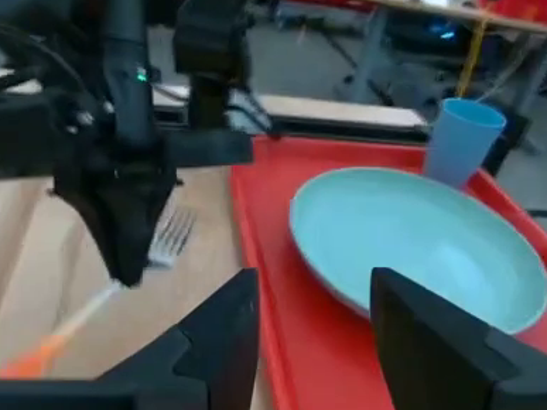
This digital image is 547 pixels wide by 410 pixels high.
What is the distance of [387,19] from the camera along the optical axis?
9.105ft

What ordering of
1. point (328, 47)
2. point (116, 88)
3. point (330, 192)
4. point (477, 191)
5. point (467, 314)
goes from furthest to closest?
point (328, 47), point (477, 191), point (330, 192), point (116, 88), point (467, 314)

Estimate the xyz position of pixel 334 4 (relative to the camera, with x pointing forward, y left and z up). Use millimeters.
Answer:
(3797, -504, 1660)

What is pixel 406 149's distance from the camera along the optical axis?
2.031 feet

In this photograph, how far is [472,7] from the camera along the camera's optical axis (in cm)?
234.7

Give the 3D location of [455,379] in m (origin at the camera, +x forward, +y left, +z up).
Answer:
(0.066, -0.026, -0.025)

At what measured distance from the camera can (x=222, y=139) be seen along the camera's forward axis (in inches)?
10.27

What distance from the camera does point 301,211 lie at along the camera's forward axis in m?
0.44

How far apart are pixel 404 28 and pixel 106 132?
10.167 ft

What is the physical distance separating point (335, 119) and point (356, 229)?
252 millimetres

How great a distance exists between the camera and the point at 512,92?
319.4 centimetres

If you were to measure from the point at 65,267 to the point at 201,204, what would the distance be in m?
0.15

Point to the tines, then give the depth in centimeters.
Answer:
[175, 235], 43.1 centimeters

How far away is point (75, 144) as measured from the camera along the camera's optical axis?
9.68 inches

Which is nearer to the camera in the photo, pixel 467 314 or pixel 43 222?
pixel 467 314

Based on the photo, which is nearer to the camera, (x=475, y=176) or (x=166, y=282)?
(x=166, y=282)

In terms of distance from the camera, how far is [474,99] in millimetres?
3026

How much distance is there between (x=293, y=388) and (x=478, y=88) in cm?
344.2
